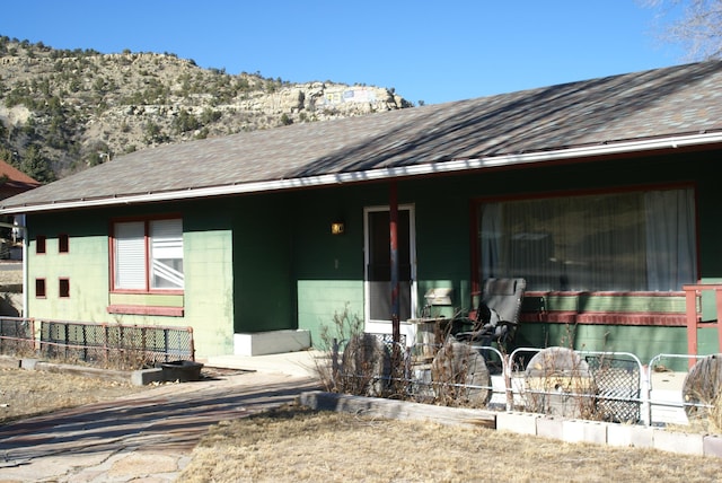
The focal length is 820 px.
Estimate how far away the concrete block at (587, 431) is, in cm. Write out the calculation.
Edges: (562, 430), (606, 434)
True size ≈ 33.7 cm
Size in the image = √((606 - 562)² + (434 - 430)²) = 44 px
Depth = focal length × true size / size in the image = 820 × 33.7 / 44 = 628.0 cm
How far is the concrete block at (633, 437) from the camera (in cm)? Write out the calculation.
Edges: (607, 434), (652, 437)
True size ≈ 33.4 cm
Size in the image = √((652 - 607)² + (437 - 434)²) = 45 px
Depth = focal length × true size / size in the image = 820 × 33.4 / 45 = 608.6 cm
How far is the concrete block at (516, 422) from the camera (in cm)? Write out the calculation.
Edges: (495, 421), (536, 425)
True size ≈ 32.9 cm
Size in the image = √((536 - 495)² + (425 - 421)²) = 41 px
Depth = focal length × true size / size in the image = 820 × 32.9 / 41 = 658.0 cm
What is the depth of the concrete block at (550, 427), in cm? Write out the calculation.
Edges: (536, 428), (562, 428)
True size ≈ 19.8 cm
Size in the image = 562 - 536 = 26 px
Depth = focal length × true size / size in the image = 820 × 19.8 / 26 = 624.5 cm
